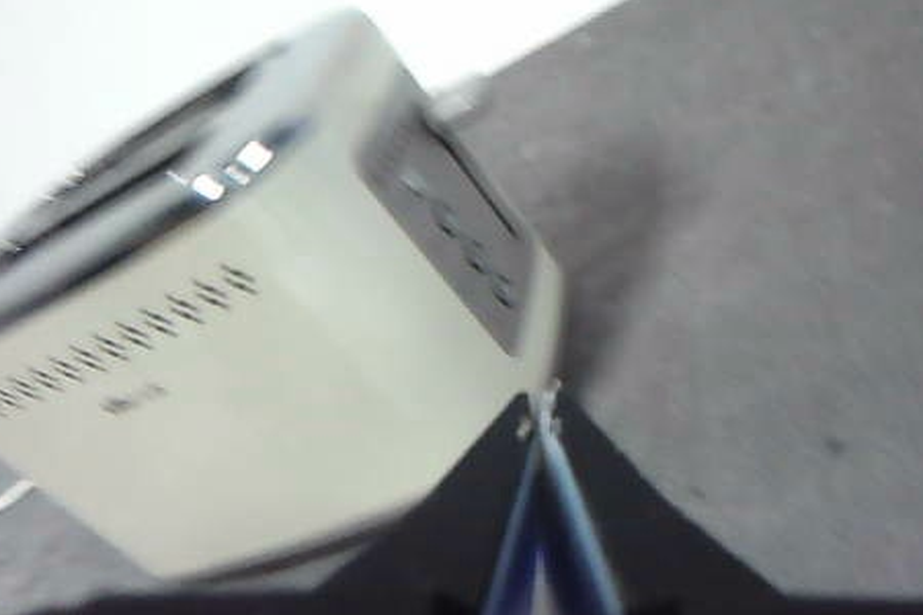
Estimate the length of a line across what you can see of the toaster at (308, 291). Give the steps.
Real span ≈ 23.7 cm
Edge pixels: (47, 493), (474, 164)
Span in the image = √((474 − 47)² + (493 − 164)²) = 539 px
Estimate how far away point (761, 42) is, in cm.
57.9
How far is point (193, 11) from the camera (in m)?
0.82
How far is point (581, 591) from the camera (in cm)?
9.3
